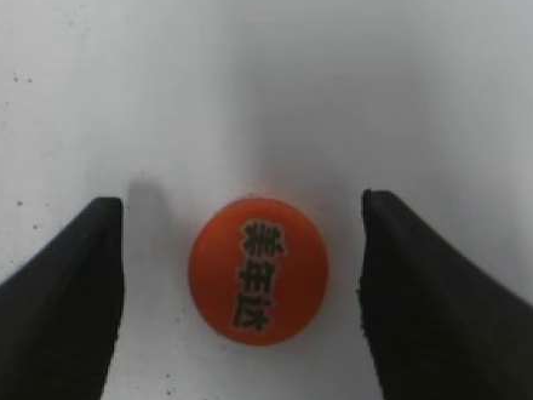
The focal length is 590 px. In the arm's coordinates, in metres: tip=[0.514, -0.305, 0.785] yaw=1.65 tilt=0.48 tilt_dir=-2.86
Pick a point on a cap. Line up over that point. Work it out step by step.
Cap: pixel (258, 269)
Spot straight below the gripper: (243, 243)
Gap right in the picture: about 0.004 m
Gap up in the picture: about -0.004 m
Picture right, in the arm's axes = (cos(yaw), sin(yaw)) = (cos(1.65), sin(1.65)) = (-0.079, 0.997)
Picture up, in the arm's axes = (-sin(yaw), cos(yaw)) = (-0.997, -0.079)
Move = gap right * picture right + gap up * picture up = 0.004 * (-0.079, 0.997) + (-0.004) * (-0.997, -0.079) = (0.004, 0.004) m
Target = tip + move = (0.514, -0.305) + (0.004, 0.004) = (0.518, -0.301) m
Distance to move = sqrt(0.004^2 + 0.004^2) = 0.006 m
Lined up before the move (within 0.02 m)? 0.006 < 0.02, so yes
